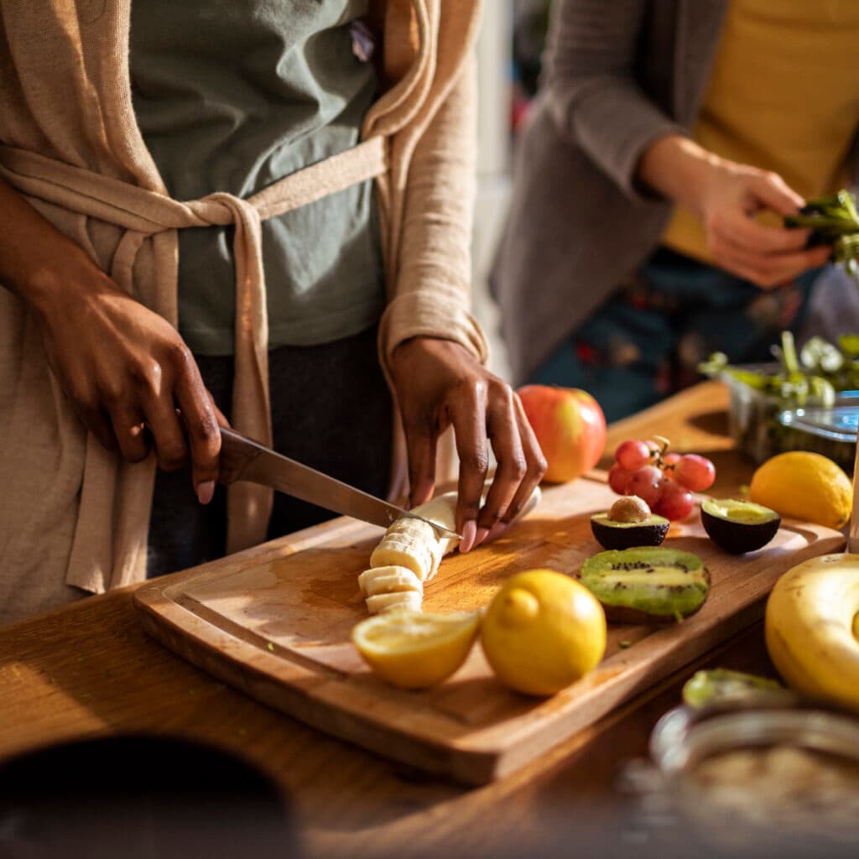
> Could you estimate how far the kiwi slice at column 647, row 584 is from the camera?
792 millimeters.
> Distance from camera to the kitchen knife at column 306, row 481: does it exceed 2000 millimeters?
No.
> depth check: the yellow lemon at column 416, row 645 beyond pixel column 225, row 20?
No.
